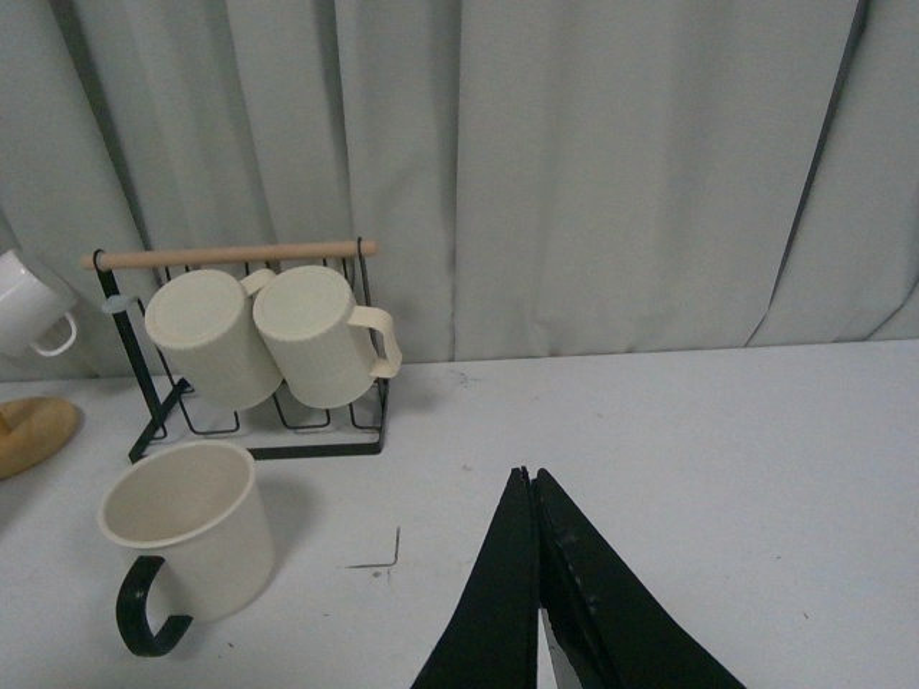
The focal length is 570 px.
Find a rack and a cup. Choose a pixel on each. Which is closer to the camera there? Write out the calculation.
Rack: at (352, 254), depth ≈ 47.5 cm
Cup: at (183, 516), depth ≈ 40.7 cm
Compare the depths: 40.7 < 47.5
Closer to the camera: cup
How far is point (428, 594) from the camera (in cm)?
38.8
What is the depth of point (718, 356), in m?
0.633
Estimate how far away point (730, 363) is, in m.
0.621
